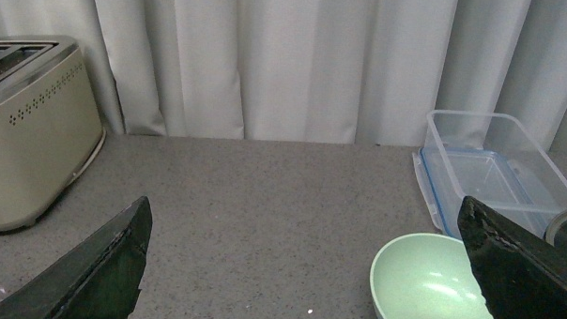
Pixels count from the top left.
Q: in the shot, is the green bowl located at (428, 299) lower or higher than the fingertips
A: lower
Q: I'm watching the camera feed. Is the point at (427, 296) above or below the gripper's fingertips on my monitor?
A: below
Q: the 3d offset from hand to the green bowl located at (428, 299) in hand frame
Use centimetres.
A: right by 15.8 centimetres, then down by 28.1 centimetres, then forward by 16.4 centimetres
